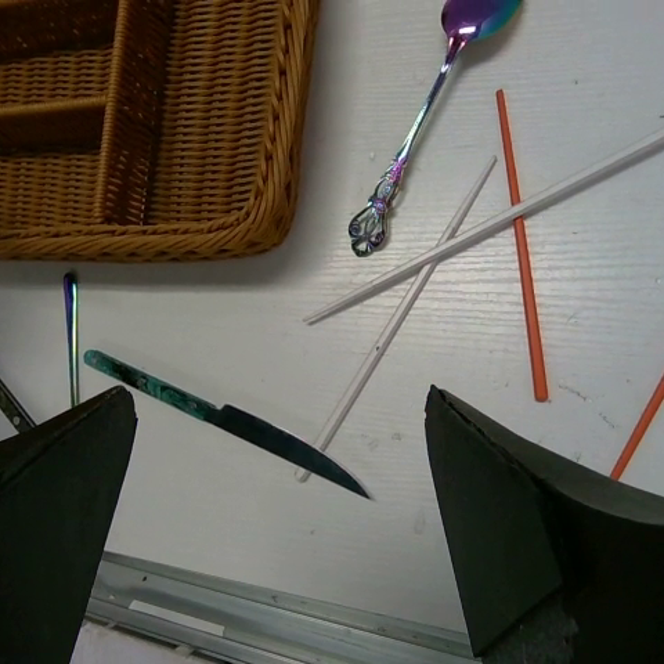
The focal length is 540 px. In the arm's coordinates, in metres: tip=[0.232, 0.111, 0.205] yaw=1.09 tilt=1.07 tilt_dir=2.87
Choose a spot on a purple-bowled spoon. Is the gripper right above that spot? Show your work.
Purple-bowled spoon: pixel (469, 20)
Going straight down, the gripper lands at: (403, 410)
Error right in the image ~ 0.048 m
Error up in the image ~ 0.233 m
Image right, in the arm's axes = (cos(yaw), sin(yaw)) = (cos(1.09), sin(1.09)) = (0.462, 0.887)
Image up, in the arm's axes = (-sin(yaw), cos(yaw)) = (-0.887, 0.462)
Move = error right * image right + error up * image up = 0.048 * (0.462, 0.887) + 0.233 * (-0.887, 0.462) = (-0.184, 0.150) m
Goal = tip + move = (0.232, 0.111) + (-0.184, 0.150) = (0.048, 0.261) m
Length of the move = sqrt((-0.184)**2 + 0.150**2) = 0.237 m
Lined up (within 0.02 m)? 0.237 >= 0.02, so no
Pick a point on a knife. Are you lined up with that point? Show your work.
Knife: pixel (228, 418)
Going straight down, the gripper lands at: (403, 410)
Error right in the image ~ -0.116 m
Error up in the image ~ -0.006 m
Image right, in the arm's axes = (cos(yaw), sin(yaw)) = (cos(1.09), sin(1.09)) = (0.462, 0.887)
Image up, in the arm's axes = (-sin(yaw), cos(yaw)) = (-0.887, 0.462)
Move = error right * image right + error up * image up = -0.116 * (0.462, 0.887) + (-0.006) * (-0.887, 0.462) = (-0.048, -0.106) m
Goal = tip + move = (0.232, 0.111) + (-0.048, -0.106) = (0.184, 0.005) m
Length of the move = sqrt((-0.048)**2 + (-0.106)**2) = 0.116 m
Lined up (within 0.02 m)? 0.116 >= 0.02, so no
